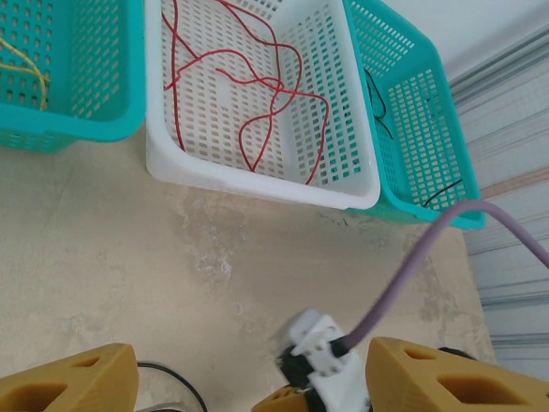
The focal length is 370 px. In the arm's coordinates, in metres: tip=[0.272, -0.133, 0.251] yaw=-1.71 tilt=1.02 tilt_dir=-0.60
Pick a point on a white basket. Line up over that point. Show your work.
White basket: at (216, 105)
Spot straight below the gripper: (61, 370)
Gap right in the image ≈ 0.111 m
Gap up in the image ≈ 0.292 m
Image right, in the arm's axes = (cos(yaw), sin(yaw)) = (cos(-1.71), sin(-1.71)) = (-0.139, -0.990)
Image up, in the arm's axes = (-sin(yaw), cos(yaw)) = (0.990, -0.139)
Move = gap right · image right + gap up · image up = 0.111 · (-0.139, -0.990) + 0.292 · (0.990, -0.139) = (0.274, -0.150) m
Goal = tip + move = (0.272, -0.133) + (0.274, -0.150) = (0.546, -0.283) m
Length of the move = √(0.274² + (-0.150)²) = 0.312 m
Already lined up (within 0.02 m)? 0.312 ≥ 0.02, so no
